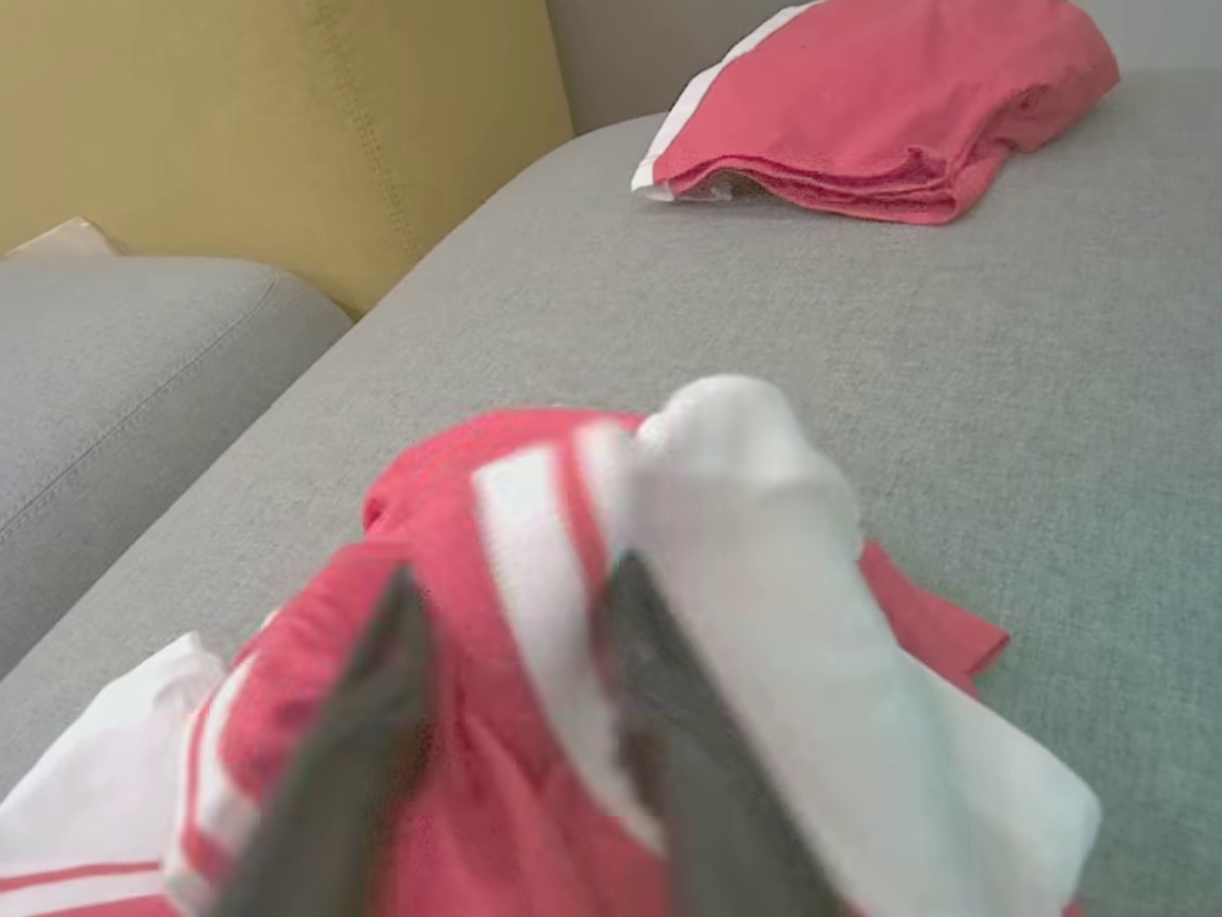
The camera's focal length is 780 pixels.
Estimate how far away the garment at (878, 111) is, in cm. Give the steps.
Physical size ≈ 20.9 cm
Opposite edges: (653, 143), (1117, 78)
Apparent size = √((1117 - 653)² + (143 - 78)²) = 469 px
Distance = focal length × physical size / apparent size = 780 × 20.9 / 469 = 34.8 cm
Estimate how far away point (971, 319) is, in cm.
26.2
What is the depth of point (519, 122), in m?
0.69
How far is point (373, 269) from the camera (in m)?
0.65
